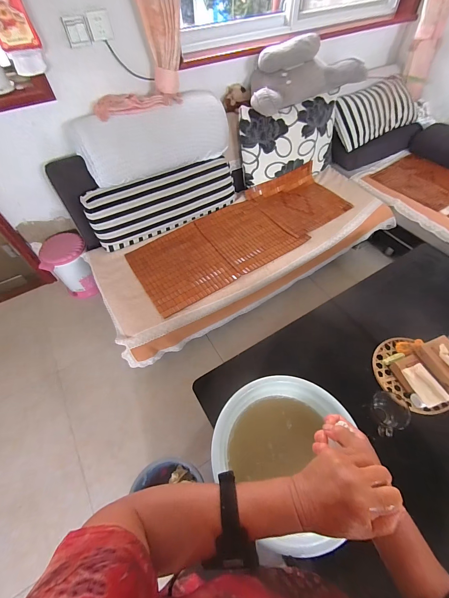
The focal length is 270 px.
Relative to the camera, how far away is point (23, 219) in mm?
1410

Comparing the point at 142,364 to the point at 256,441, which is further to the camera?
the point at 142,364

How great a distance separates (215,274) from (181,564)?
3.640 ft

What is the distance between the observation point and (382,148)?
70.32 inches

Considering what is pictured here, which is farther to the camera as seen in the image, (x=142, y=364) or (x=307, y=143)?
(x=307, y=143)

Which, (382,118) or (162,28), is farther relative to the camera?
(382,118)

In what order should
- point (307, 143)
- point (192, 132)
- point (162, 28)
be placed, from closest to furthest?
point (162, 28) → point (192, 132) → point (307, 143)

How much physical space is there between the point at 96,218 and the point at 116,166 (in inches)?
10.33

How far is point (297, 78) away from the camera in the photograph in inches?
58.23

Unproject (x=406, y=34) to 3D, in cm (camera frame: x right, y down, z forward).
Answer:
(127.7, -185.9, 186.4)

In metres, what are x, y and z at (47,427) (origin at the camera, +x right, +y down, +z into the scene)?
(-0.827, 0.603, 1.241)

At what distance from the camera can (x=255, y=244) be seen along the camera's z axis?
142.4cm

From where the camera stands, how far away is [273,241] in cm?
143.5

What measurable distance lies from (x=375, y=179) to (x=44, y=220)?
2.047 meters

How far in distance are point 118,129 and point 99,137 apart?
8.5cm

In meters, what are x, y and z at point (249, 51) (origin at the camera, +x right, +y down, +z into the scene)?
(0.140, -1.362, 1.455)

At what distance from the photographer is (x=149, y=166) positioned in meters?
1.299

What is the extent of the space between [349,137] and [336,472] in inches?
78.36

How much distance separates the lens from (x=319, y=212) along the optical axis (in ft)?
5.166

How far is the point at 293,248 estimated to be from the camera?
139.8cm

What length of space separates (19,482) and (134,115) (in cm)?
168.0

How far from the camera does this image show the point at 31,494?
3.750 feet

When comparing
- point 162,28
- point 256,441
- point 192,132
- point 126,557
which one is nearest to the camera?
point 126,557
